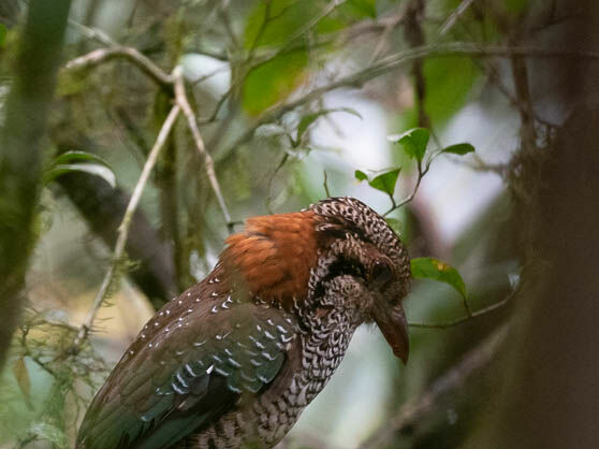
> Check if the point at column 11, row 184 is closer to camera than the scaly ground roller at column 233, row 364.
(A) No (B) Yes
B
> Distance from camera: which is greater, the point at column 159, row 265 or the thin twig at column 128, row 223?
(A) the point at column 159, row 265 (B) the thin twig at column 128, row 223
A
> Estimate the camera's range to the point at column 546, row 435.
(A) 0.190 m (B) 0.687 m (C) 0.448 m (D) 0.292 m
C
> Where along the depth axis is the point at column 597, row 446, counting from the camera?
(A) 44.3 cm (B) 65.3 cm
A
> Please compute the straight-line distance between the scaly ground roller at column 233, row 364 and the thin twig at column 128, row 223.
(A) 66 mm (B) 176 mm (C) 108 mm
C
